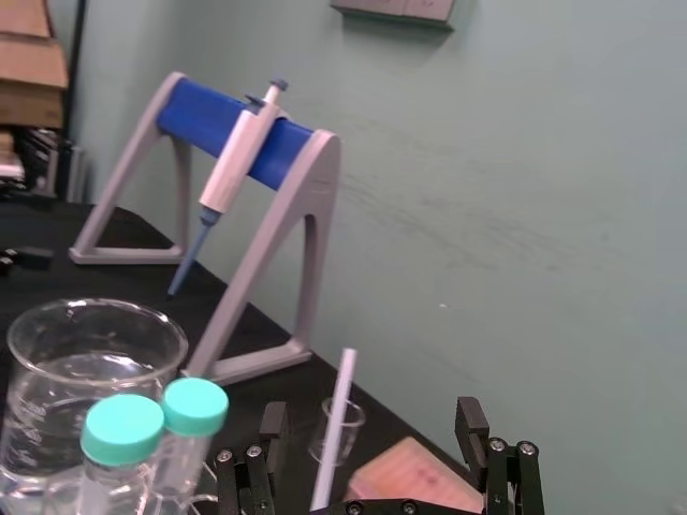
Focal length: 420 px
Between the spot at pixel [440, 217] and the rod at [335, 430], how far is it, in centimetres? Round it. approx. 56 centimetres
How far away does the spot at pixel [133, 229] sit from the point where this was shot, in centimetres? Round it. approx. 73 centimetres
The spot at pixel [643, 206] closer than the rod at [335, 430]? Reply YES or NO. NO
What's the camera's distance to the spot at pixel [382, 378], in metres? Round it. approx. 0.81 metres
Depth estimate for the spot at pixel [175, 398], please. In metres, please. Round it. approx. 0.22 metres
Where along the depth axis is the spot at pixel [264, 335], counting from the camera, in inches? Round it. approx. 22 inches
